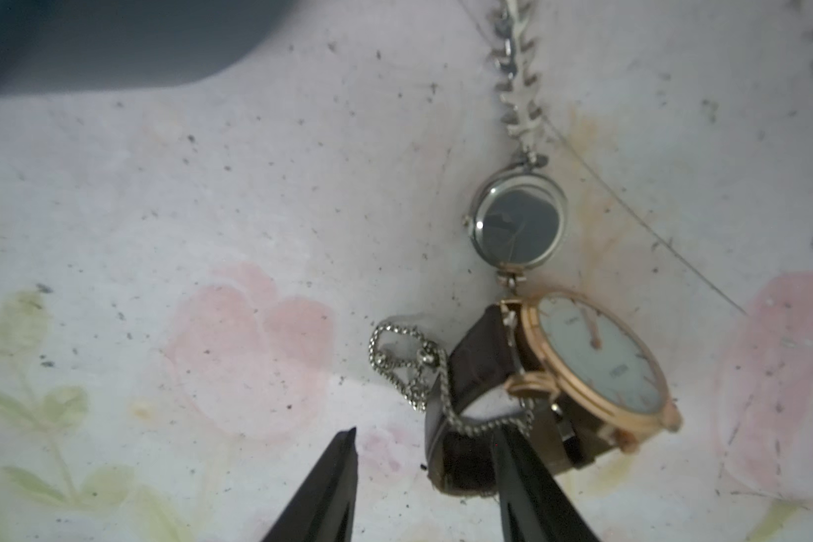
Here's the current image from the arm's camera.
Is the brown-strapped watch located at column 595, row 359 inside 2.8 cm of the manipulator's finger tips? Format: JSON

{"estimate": false}

